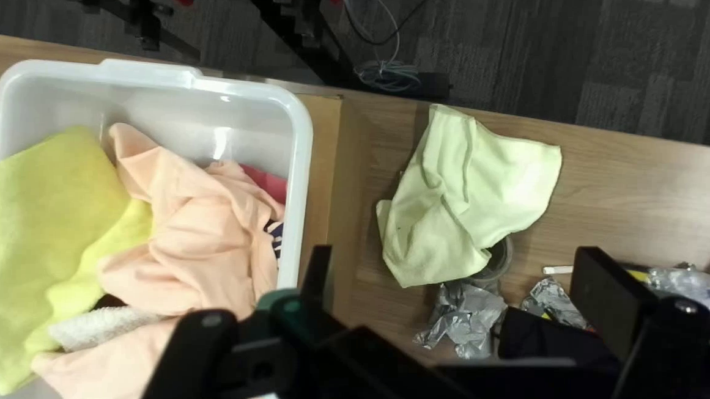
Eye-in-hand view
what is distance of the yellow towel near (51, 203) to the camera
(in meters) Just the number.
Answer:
0.397
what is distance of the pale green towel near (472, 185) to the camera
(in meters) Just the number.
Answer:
0.665
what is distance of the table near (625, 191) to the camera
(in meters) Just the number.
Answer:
0.637
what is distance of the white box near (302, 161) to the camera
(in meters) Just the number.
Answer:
0.339
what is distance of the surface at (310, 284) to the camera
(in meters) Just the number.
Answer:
0.129
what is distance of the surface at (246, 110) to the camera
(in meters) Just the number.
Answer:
0.390
